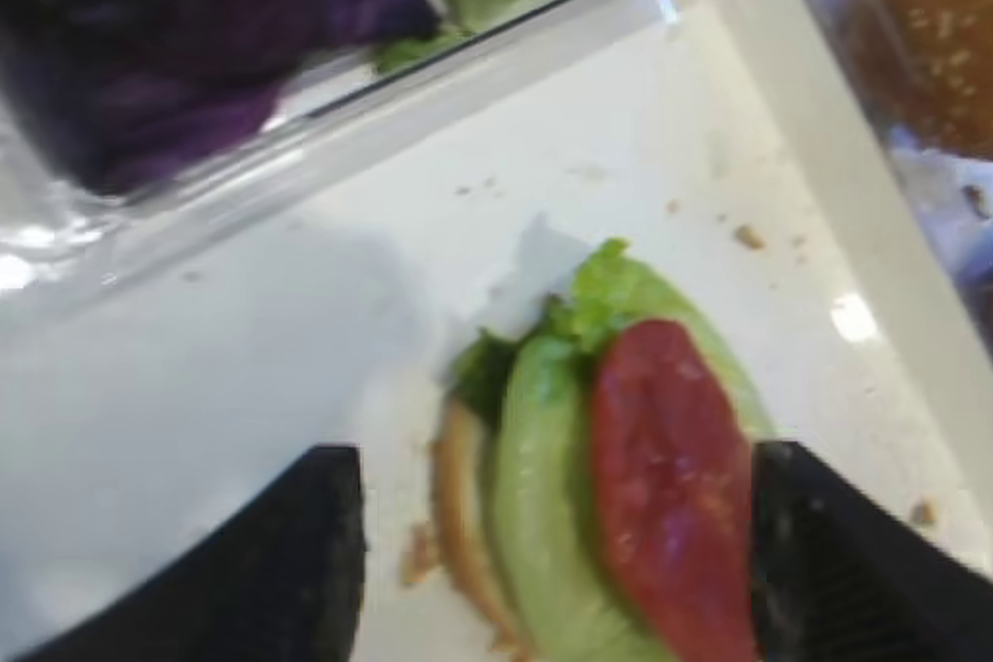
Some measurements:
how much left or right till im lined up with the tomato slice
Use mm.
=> 26 mm to the right
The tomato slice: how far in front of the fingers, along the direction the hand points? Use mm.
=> 75 mm
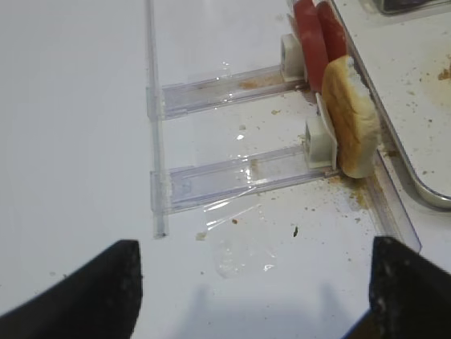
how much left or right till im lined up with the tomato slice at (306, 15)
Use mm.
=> 45 mm to the right
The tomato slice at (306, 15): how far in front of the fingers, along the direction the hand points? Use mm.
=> 243 mm
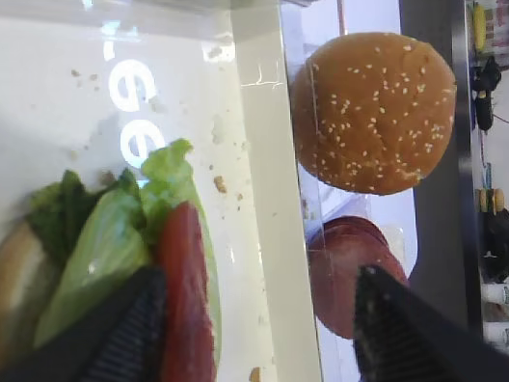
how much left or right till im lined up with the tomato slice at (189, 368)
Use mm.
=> 17 mm to the left
